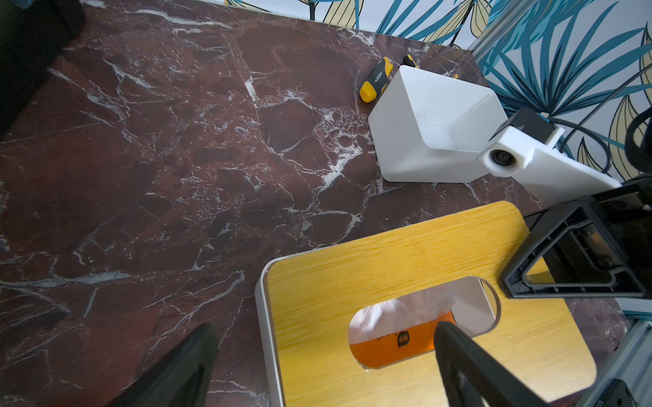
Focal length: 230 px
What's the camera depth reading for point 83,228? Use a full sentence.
The range from the camera to point 83,228 is 0.208 metres.
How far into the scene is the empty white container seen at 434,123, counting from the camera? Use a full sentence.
Judging by eye, the empty white container seen at 434,123 is 0.451 metres from the camera.
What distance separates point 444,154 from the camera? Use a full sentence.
The camera is separated from point 444,154 by 0.298 metres.
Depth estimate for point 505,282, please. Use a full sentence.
Seen from the camera, point 505,282 lies at a depth of 0.163 metres.
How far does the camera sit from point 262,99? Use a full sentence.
Along the camera's viewing axis, point 262,99 is 0.331 metres out.
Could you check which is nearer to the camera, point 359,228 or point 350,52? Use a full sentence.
In the depth comparison of point 359,228 and point 350,52, the closer one is point 359,228.
